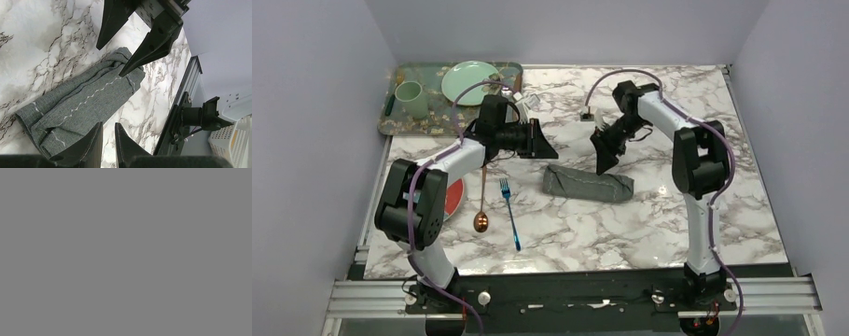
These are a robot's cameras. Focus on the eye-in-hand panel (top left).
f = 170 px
**How far does the TCP still need to travel forward to reach the level of the case @ <85, 101> (meters)? No need to be exact.**
0.09 metres

**If the jaws kept going straight ahead, would they pass within 0.05 metres of the case @ <85, 101>? Write 1 for yes and 0 for no.**
0

